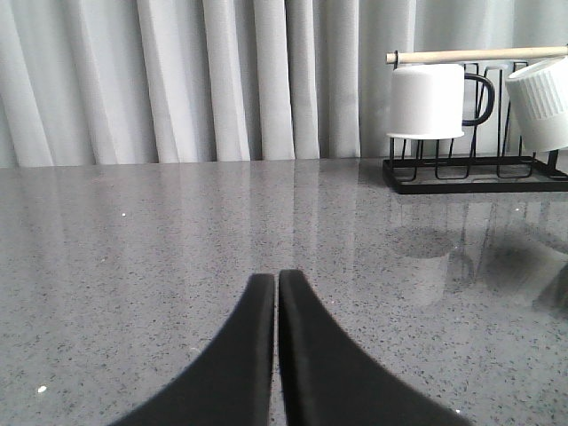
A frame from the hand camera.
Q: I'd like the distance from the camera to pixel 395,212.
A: 52.0cm
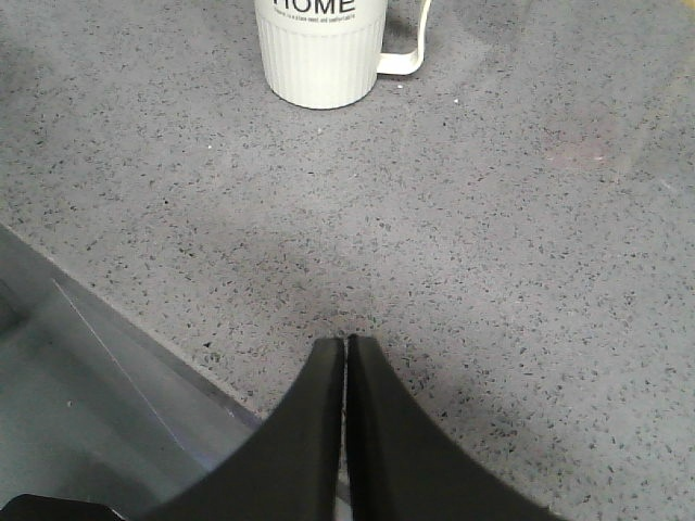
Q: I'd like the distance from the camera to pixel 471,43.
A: 39.3cm
